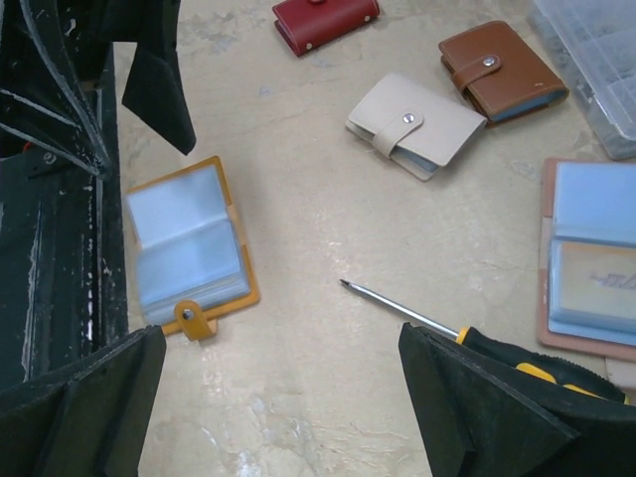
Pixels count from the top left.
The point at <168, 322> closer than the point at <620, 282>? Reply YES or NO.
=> NO
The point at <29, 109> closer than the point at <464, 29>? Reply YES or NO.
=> YES
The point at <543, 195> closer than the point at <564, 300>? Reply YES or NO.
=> NO
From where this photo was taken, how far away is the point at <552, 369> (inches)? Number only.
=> 11.1
